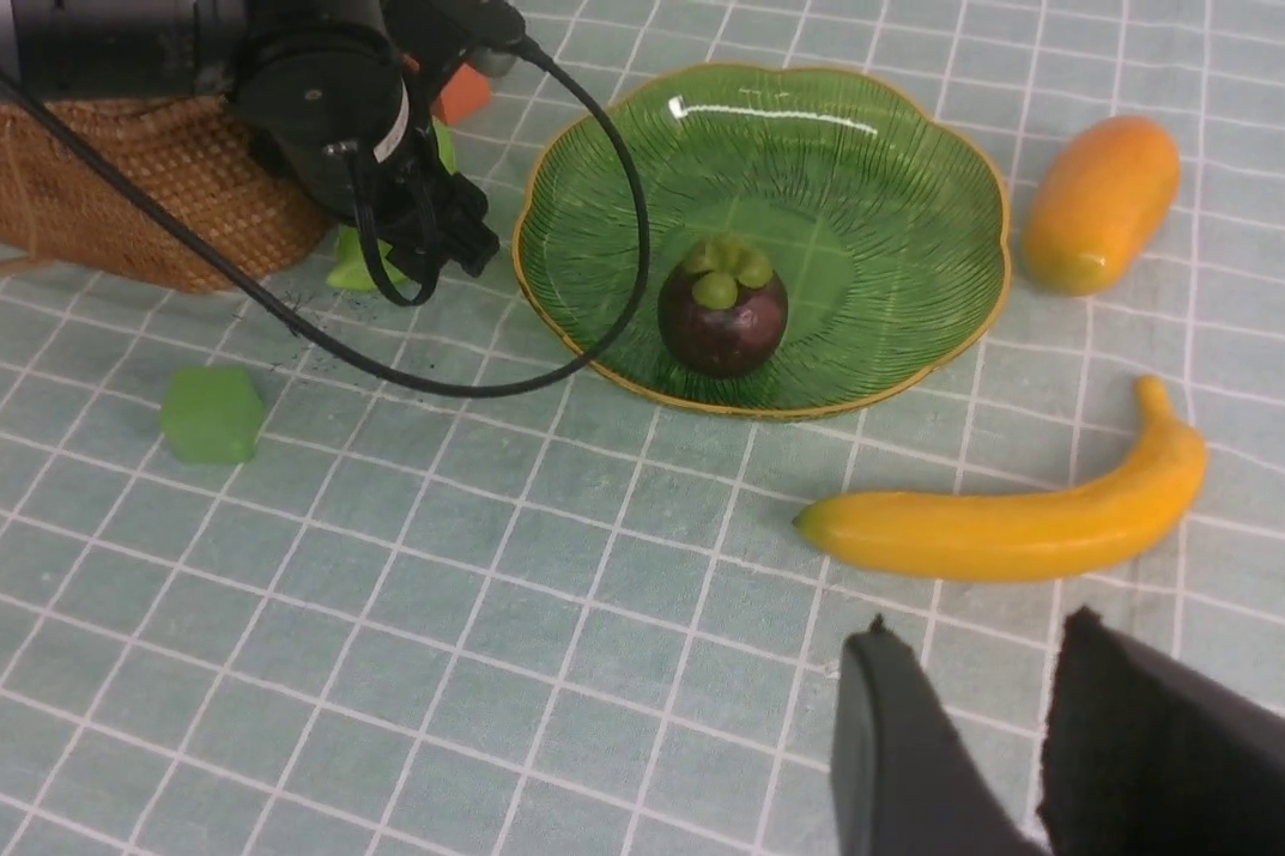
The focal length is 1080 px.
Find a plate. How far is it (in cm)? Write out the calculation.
Location: (796, 159)
Opposite edges: (651, 234), (1009, 256)
Apparent size = √((1009 − 651)² + (256 − 234)²) = 359 px
Real size ≈ 18.7 cm
Distance = focal length × real size ÷ apparent size = 1080 × 18.7 ÷ 359 = 56.3 cm
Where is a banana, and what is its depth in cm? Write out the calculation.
Location: (1025, 536)
Opposite edges: (870, 569), (1203, 441)
Apparent size = √((1203 − 870)² + (569 − 441)²) = 357 px
Real size ≈ 15.6 cm
Distance = focal length × real size ÷ apparent size = 1080 × 15.6 ÷ 357 = 47.2 cm
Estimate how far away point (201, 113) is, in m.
0.51
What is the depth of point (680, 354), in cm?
53.2
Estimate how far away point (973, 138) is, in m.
0.64
